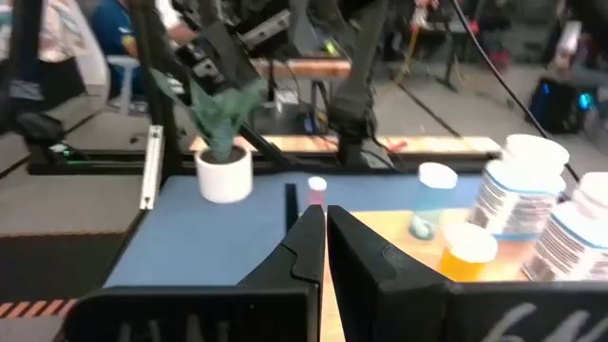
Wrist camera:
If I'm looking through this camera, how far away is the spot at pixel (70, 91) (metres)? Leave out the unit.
3.176
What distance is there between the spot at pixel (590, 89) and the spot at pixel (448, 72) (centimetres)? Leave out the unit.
165.8
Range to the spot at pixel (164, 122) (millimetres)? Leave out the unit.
558
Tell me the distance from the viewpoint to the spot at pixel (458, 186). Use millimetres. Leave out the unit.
594
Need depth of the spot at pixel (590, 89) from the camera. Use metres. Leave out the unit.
2.740
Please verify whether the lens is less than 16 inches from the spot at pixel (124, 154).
No
